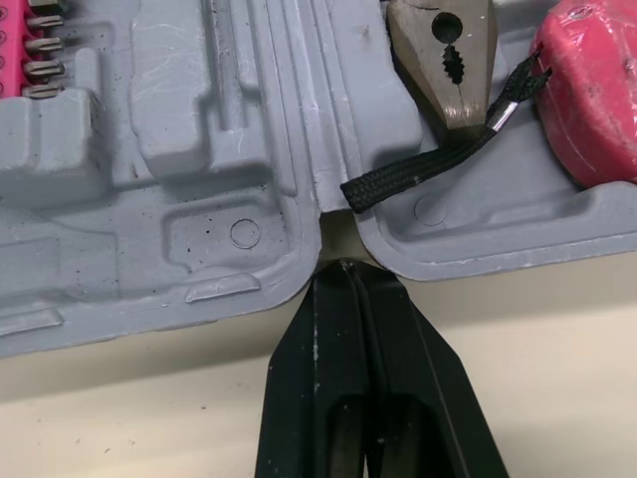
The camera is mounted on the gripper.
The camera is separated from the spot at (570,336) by 9.6 centimetres.
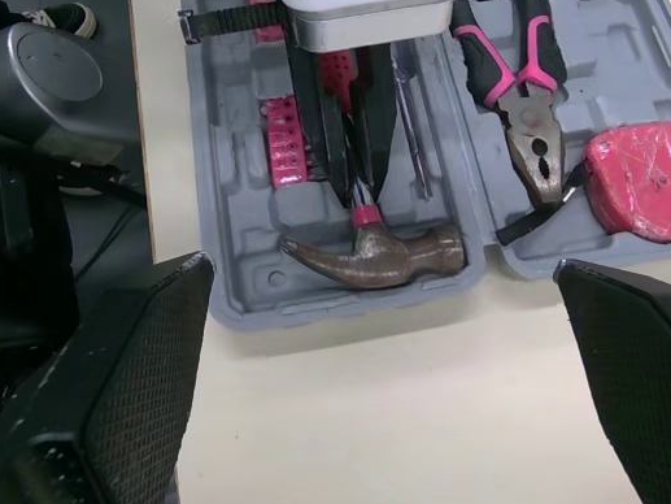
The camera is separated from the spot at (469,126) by 23.1 centimetres.
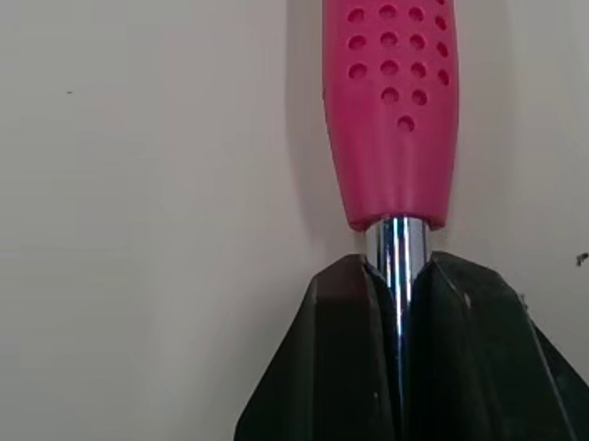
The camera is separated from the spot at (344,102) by 9.6 centimetres.
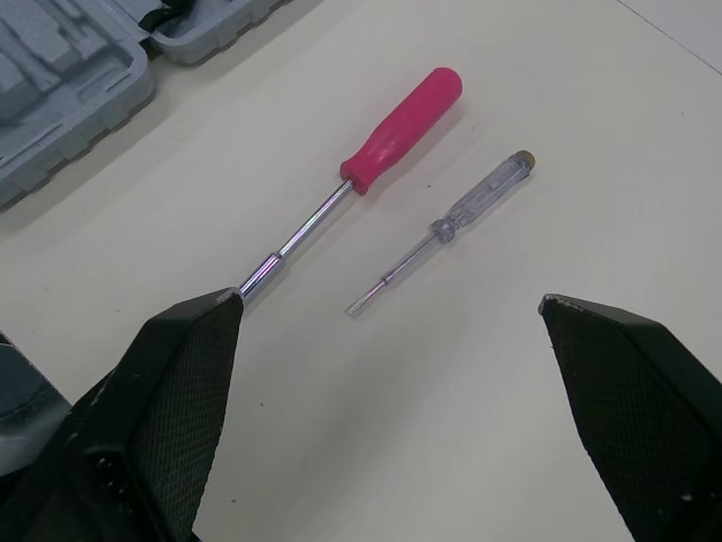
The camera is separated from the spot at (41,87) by 22.8 centimetres.
